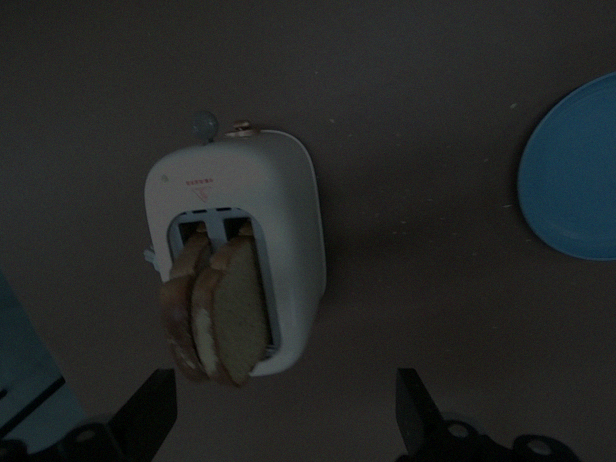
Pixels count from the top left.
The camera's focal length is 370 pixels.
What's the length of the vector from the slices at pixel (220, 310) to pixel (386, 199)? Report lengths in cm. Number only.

25.6

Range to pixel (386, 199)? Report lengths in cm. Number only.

45.1

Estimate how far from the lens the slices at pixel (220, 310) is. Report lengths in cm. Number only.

27.3

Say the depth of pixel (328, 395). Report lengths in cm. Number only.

55.5

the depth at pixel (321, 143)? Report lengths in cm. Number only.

44.0

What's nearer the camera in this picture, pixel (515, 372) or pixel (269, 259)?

pixel (269, 259)

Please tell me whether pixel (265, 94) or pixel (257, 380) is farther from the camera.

pixel (257, 380)

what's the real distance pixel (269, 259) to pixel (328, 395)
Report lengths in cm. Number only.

32.9

